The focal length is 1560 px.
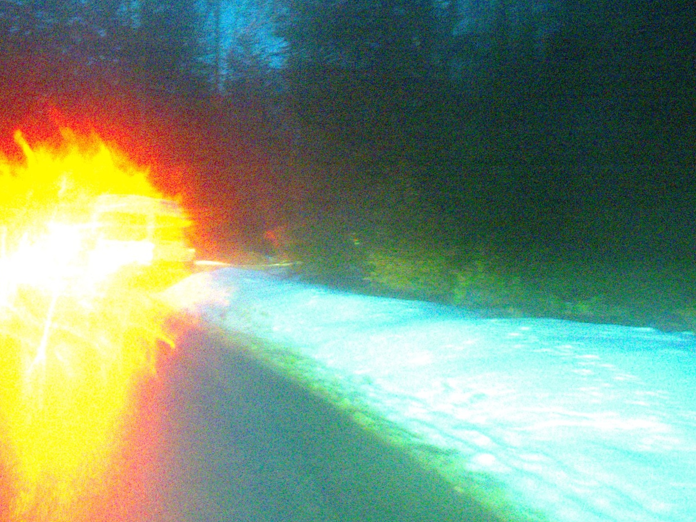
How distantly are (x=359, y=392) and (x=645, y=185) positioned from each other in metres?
6.64

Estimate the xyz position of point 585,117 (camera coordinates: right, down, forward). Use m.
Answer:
(3.11, -1.87, 20.52)

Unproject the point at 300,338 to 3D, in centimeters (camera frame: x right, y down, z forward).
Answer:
(-61, 100, 2026)

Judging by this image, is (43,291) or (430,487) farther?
(43,291)

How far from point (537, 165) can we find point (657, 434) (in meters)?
10.2

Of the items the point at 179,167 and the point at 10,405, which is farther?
the point at 179,167

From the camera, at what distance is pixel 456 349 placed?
15.7 metres

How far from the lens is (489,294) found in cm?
2249

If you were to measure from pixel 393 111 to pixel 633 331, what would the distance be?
17822 millimetres

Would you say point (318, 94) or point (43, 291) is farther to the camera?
point (318, 94)

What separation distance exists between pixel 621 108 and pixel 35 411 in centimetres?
1117

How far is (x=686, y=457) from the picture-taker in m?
9.92

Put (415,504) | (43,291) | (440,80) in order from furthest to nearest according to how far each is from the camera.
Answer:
(440,80) > (43,291) > (415,504)

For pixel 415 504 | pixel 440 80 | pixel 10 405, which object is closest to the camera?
pixel 415 504

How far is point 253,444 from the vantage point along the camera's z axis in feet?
35.3

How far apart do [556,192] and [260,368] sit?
650 centimetres

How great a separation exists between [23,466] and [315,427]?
2.57 meters

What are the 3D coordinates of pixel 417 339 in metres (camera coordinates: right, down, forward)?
(0.74, 0.83, 16.62)

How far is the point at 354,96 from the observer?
3298 centimetres

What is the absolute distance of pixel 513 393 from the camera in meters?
12.7

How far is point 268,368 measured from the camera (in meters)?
16.5

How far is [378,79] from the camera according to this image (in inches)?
1300

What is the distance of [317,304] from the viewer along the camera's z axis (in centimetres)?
2348
